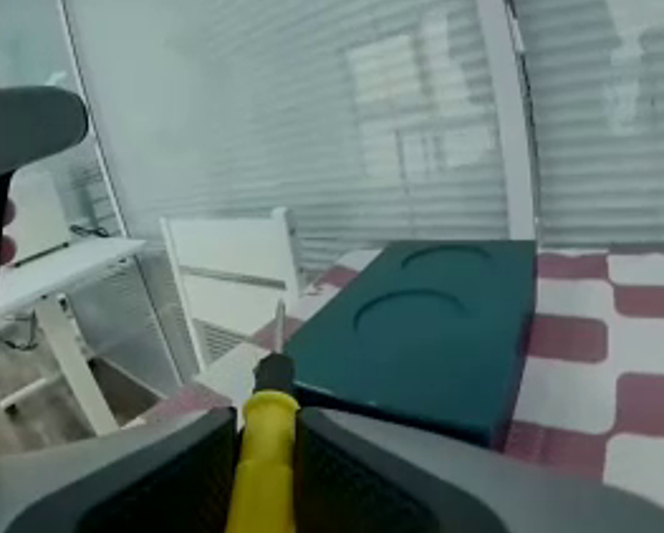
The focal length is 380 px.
Q1. What is the distance between the camera and the teal container seen at (417, 329) (inches)? Leave out the unit.
A1. 9.7

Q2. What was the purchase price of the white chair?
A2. The price of the chair cannot be determined from the photo.

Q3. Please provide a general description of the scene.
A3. A gripper holds a screwdriver-like tool with a yellow handle near a dark teal, box-like object that has circular recesses on its top. The object rests on a surface with a red and white checked covering, beside a white chair. Glass panels with horizontal blinds form the background, and part of a white table is visible on the left.

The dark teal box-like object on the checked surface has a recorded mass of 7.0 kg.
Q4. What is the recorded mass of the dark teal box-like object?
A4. 7.0 kg

Q5. need distance point (607, 140) to point (470, 359)
Use inches. Leave out the unit.
A5. 14.0

Q6. Length of the straight line joining point (41, 407) and the teal container seen at (417, 329) (inches)? Leave out the unit.
A6. 75.5

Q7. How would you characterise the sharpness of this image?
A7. Somewhat soft and blurry

